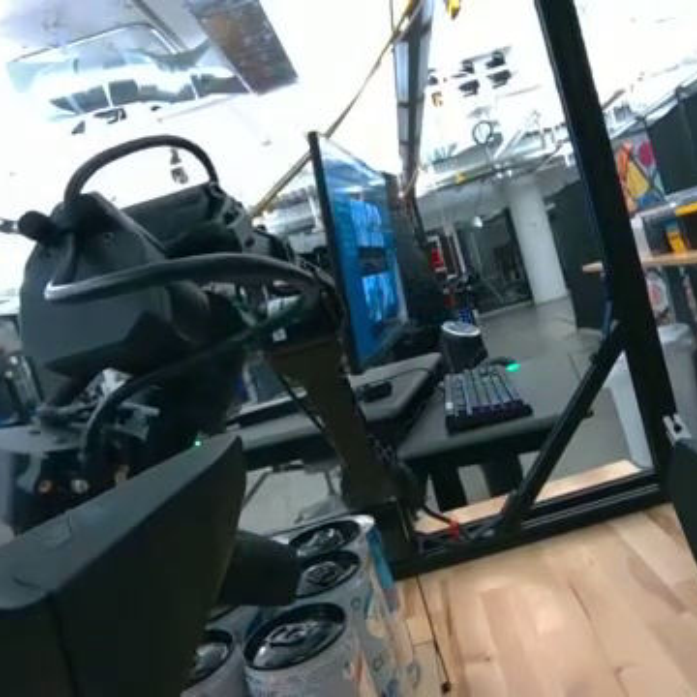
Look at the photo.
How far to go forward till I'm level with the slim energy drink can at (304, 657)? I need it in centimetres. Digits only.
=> 13.5
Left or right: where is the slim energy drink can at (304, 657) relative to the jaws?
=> left
